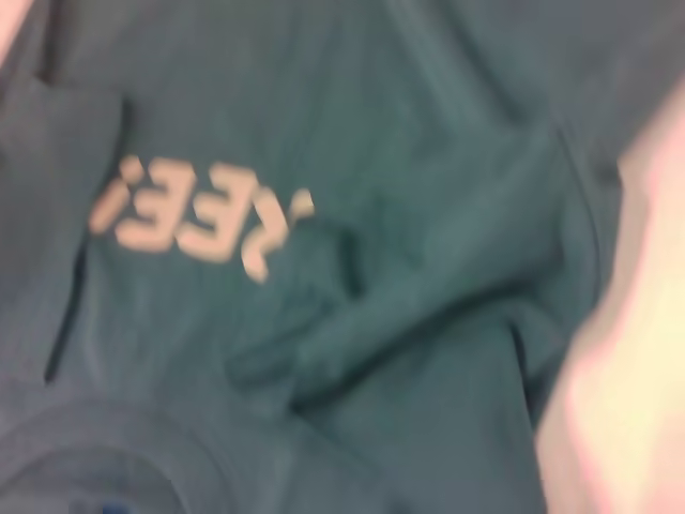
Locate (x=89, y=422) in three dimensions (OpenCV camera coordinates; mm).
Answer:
(-130, 82, 328)

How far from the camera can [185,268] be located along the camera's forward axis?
1.141ft

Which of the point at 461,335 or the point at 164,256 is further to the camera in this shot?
the point at 164,256

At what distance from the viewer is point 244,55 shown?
1.300ft

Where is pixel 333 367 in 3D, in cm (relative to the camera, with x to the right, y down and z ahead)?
(-0.7, 5.0, 30.1)

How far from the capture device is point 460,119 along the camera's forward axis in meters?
0.330

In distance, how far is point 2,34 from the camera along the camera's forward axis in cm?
48.3

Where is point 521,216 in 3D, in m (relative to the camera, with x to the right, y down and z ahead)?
(0.077, -0.019, 0.288)

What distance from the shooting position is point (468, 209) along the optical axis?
0.993ft

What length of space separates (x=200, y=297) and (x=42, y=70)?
22.5cm

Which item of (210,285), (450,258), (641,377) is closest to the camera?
(641,377)

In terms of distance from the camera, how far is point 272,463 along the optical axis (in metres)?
0.292

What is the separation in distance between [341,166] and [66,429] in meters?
0.194

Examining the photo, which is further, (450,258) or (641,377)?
(450,258)

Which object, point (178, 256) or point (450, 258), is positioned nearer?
point (450, 258)

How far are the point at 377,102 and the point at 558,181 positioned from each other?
0.110 m

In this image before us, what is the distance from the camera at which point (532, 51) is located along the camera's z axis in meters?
0.335

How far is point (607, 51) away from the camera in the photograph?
0.322 m

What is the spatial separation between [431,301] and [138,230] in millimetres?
175

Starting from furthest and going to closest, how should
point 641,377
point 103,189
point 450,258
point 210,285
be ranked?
point 103,189
point 210,285
point 450,258
point 641,377

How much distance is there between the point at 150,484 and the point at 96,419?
1.87 inches

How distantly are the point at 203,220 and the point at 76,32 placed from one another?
0.197 meters

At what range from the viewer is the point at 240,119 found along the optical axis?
0.378 metres
